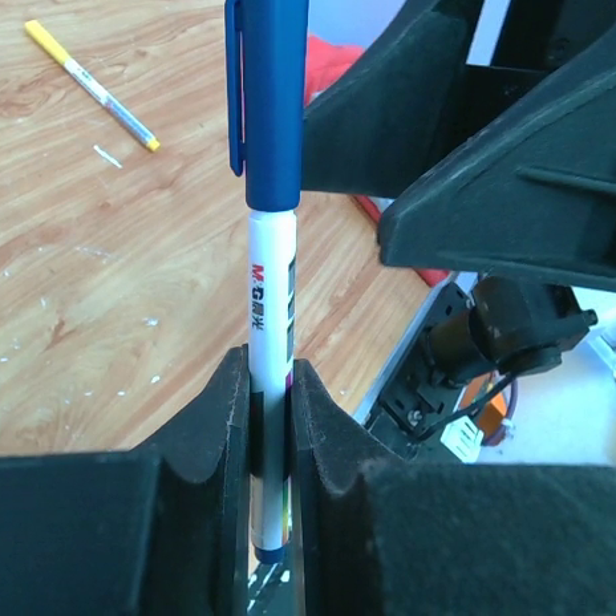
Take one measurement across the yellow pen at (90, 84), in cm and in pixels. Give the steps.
True size ≈ 14.5 cm
Endpoints: (27, 22), (156, 149)
Size in the image = √((156 − 27)² + (149 − 22)²) = 181 px
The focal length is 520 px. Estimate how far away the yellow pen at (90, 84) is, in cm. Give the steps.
Depth = focal length × true size / size in the image = 520 × 14.5 / 181 = 41.7 cm
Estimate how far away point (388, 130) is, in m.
0.173
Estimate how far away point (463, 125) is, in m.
0.183
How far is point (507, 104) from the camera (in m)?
0.167
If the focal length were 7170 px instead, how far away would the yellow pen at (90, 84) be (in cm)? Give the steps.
Depth = focal length × true size / size in the image = 7170 × 14.5 / 181 = 574.4 cm
